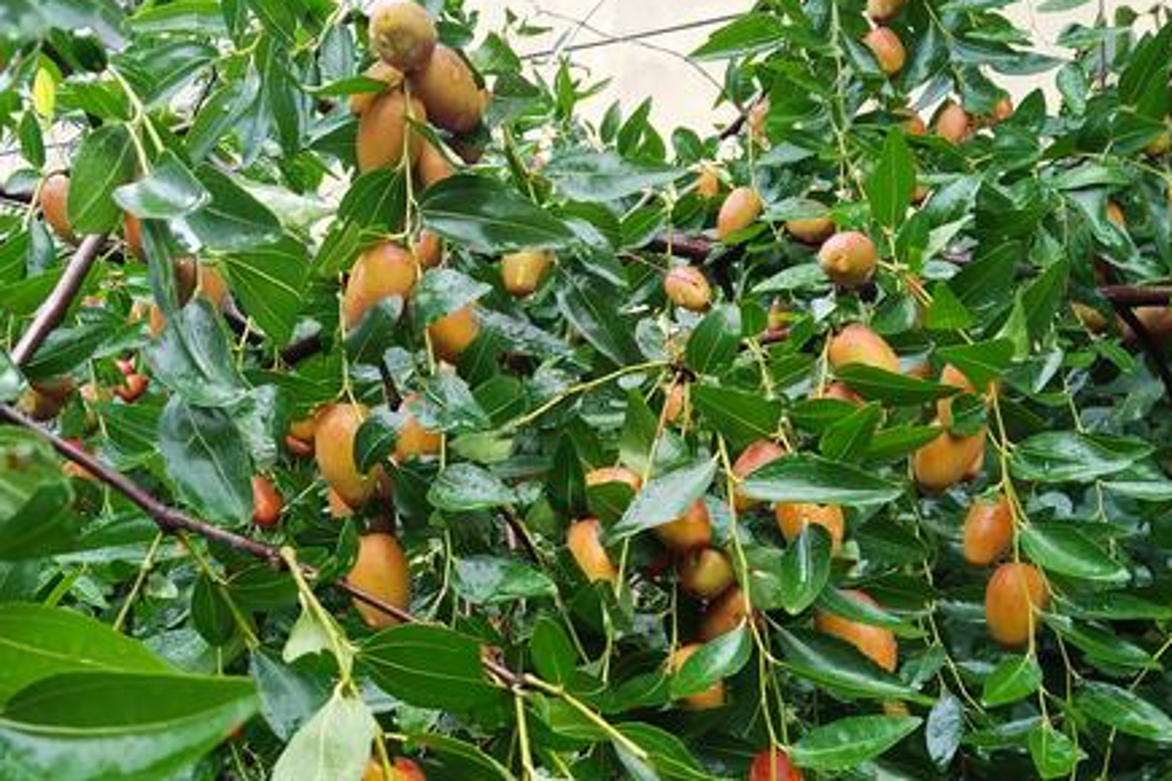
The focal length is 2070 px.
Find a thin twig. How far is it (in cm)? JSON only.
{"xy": [57, 300], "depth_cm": 62.9}
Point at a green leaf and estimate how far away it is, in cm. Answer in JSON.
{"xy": [106, 733], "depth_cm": 42.7}
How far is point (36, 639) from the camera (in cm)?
45.8
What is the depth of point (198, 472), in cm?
62.2
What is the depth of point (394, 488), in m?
0.727
